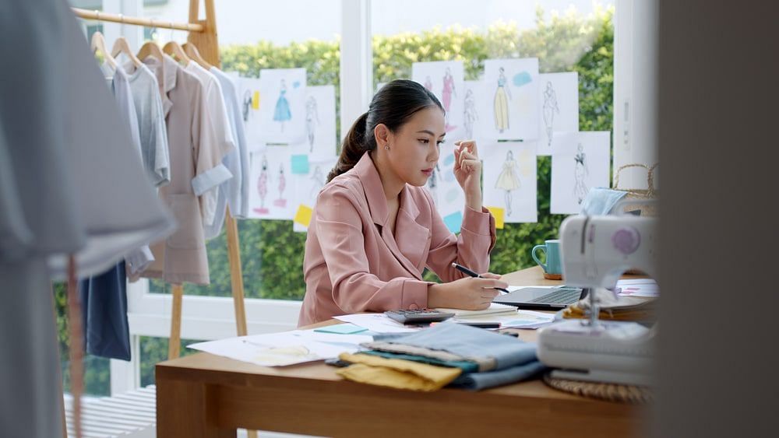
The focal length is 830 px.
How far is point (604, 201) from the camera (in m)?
2.670
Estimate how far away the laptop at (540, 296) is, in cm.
197.7
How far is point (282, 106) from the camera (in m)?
3.789
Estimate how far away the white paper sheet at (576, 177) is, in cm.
342.8
